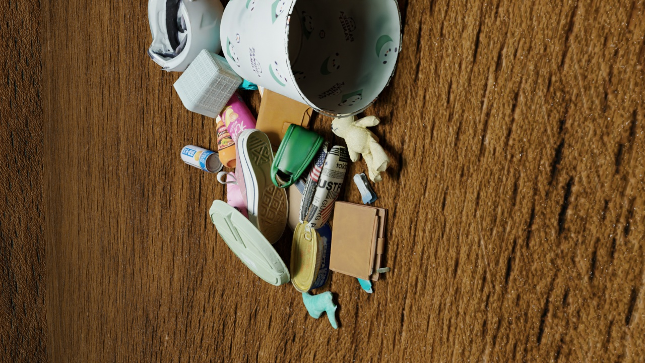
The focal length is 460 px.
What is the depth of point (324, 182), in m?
0.823
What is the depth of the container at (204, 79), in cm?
100.6
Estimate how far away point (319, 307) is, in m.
0.915
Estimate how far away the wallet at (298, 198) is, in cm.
95.4
